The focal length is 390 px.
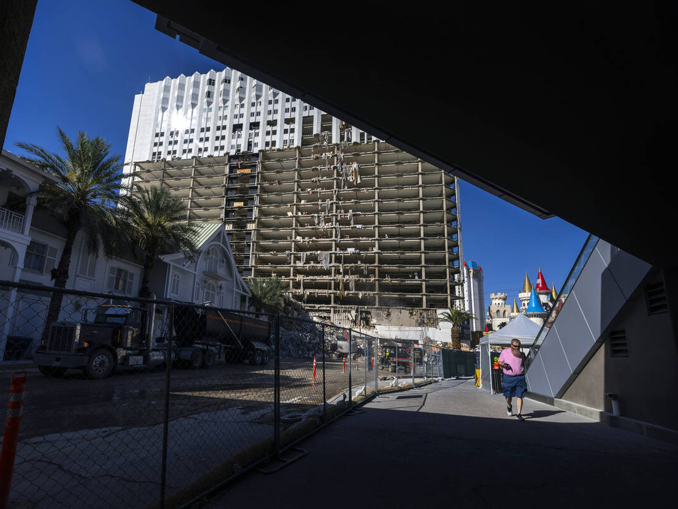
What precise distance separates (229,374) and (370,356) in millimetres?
13798

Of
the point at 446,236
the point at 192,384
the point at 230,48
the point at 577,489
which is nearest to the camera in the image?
the point at 230,48

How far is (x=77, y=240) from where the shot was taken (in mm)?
23010

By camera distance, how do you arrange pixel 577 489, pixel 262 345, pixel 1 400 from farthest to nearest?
pixel 262 345 > pixel 1 400 > pixel 577 489

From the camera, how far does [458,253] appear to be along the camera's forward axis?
7412 centimetres

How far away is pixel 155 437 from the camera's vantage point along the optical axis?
6572 mm

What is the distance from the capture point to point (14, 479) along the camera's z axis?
14.4 feet

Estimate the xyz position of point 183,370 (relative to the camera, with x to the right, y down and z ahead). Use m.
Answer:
(-6.90, 5.15, 17.28)

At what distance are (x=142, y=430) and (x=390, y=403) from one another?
6.26 metres

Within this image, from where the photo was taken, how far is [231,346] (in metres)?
21.2

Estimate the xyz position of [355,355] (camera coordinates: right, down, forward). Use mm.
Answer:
(1444, 8600, 33367)

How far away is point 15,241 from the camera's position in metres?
18.4

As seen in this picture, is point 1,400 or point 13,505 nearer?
point 13,505

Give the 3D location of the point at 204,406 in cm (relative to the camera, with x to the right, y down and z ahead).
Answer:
(-335, 379, 974)

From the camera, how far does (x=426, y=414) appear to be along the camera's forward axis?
900 cm

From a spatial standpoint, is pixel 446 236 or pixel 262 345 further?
pixel 446 236

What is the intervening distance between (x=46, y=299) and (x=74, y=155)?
751 centimetres

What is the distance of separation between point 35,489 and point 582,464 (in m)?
6.74

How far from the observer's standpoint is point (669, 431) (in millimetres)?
6658

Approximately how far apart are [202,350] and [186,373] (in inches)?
45.7

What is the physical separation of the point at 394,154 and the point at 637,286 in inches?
2990

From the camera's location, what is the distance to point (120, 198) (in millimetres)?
20734

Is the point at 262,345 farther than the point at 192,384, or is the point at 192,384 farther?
the point at 262,345
